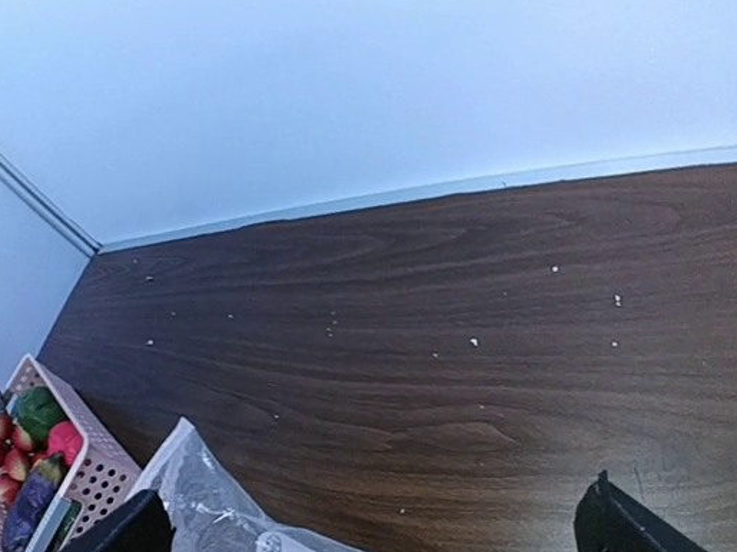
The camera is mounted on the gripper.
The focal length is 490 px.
Does the gap between the lens and pixel (410, 132) exceed 0.3 metres?
yes
Does the camera see pixel (535, 328) from a shorter distance than pixel (37, 139)?
yes
Find the distance between pixel (594, 441) and the camera.
about 0.275 metres
How far back from the lens is pixel (527, 256)?
about 0.385 metres
the camera and pixel (275, 178) less than 1 metre apart?
yes
depth of pixel (311, 393)
about 0.407 metres
what is distance between pixel (37, 139) and pixel (527, 256)
about 0.745 metres
